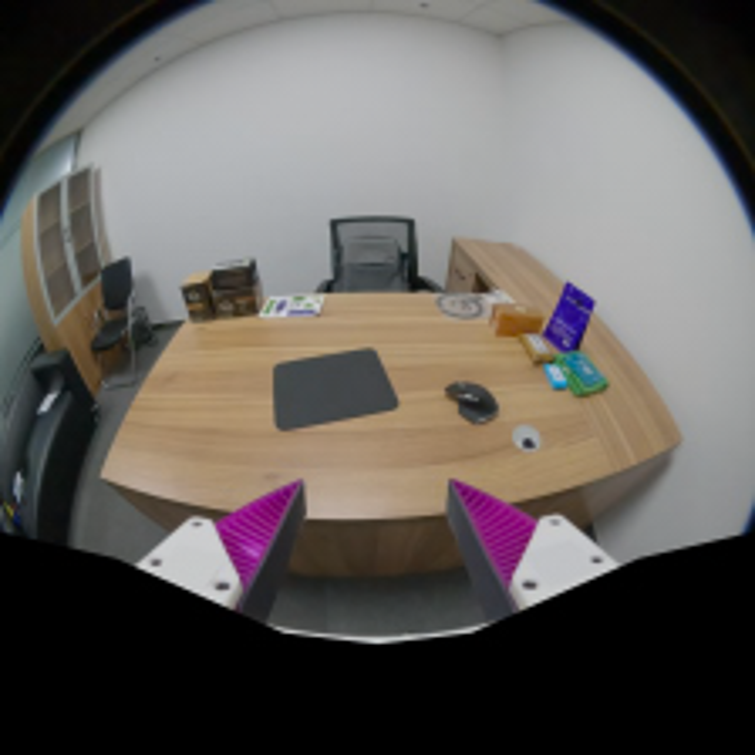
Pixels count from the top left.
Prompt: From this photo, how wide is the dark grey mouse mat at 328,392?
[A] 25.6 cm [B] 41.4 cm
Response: [A]

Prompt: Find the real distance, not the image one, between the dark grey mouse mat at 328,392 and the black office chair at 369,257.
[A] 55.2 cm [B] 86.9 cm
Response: [B]

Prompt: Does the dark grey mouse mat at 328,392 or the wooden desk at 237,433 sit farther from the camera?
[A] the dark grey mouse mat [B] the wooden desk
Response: [A]

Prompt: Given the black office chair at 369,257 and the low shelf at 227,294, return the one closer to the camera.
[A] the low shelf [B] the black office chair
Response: [A]

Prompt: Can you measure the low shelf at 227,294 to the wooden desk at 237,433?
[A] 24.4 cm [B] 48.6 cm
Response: [B]

